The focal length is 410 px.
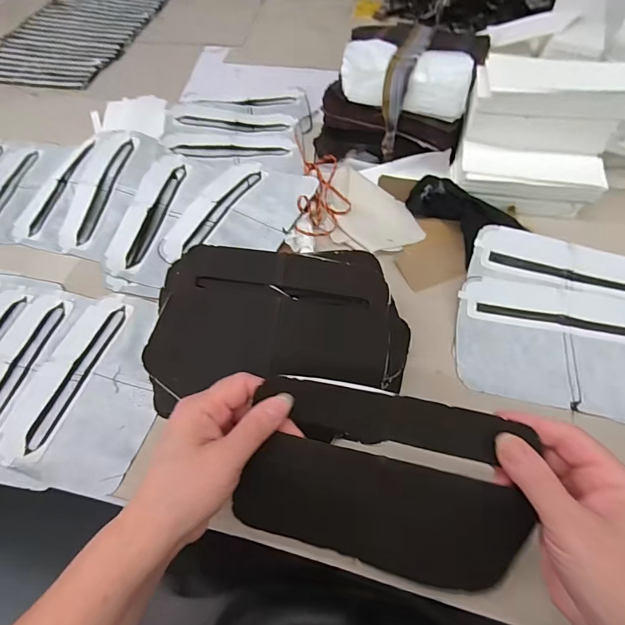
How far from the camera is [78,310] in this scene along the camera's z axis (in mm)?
428

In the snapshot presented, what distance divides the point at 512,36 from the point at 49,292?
25.48 inches

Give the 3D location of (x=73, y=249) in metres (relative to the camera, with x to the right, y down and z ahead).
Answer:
(-0.293, -0.077, 0.479)

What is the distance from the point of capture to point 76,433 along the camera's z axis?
0.352 meters

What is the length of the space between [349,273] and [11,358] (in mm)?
347

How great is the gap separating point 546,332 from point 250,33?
763mm

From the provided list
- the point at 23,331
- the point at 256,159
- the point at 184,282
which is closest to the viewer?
the point at 184,282

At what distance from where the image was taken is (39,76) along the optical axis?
70.4cm

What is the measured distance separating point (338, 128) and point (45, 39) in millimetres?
673

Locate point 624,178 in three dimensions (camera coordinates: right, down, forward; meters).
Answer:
(0.400, -0.172, 0.560)

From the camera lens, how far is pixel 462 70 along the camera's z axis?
49.4 centimetres

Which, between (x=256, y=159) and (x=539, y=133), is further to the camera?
(x=256, y=159)

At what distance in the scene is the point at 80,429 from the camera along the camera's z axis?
0.354m

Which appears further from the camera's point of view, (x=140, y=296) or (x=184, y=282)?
(x=140, y=296)

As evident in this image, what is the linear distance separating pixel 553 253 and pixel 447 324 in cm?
14.9

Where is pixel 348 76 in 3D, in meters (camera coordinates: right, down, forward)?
(0.042, -0.288, 0.505)

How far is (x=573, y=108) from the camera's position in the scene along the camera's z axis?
46.6 cm

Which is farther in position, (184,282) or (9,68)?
(9,68)

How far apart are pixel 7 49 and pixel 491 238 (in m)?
0.948

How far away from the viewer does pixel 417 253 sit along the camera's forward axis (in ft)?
1.585

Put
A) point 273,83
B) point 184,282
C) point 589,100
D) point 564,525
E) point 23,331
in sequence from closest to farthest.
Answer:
point 564,525 → point 184,282 → point 23,331 → point 589,100 → point 273,83

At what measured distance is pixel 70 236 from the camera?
0.491 metres

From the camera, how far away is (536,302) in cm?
44.4
